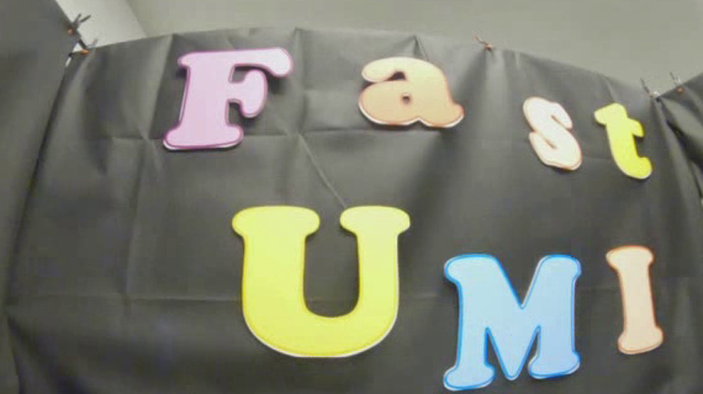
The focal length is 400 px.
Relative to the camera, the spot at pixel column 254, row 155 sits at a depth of 871 mm.
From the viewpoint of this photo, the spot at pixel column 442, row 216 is 858 mm away.
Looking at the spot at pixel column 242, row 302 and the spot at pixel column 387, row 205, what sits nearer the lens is the spot at pixel column 242, row 302.
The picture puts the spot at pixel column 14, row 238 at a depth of 625 mm.
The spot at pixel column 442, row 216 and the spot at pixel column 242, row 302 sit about 472 mm from each other.
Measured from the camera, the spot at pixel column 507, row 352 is 751 mm away.
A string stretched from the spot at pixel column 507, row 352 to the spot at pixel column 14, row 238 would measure 1124 mm.
